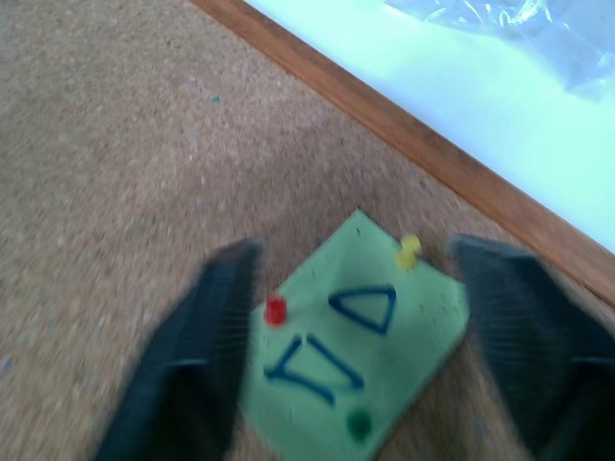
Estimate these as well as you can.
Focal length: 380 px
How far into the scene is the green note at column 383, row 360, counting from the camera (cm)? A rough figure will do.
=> 12 centimeters or so.
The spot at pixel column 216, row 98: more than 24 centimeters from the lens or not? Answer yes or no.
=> no
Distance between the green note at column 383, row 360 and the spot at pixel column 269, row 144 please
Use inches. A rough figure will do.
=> The distance is about 4 inches.
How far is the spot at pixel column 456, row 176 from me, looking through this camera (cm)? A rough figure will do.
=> Maybe 15 centimeters.
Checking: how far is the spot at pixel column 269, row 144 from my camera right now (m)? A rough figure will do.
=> Roughly 0.15 meters from the viewpoint.
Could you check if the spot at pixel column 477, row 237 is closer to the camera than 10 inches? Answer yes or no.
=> yes
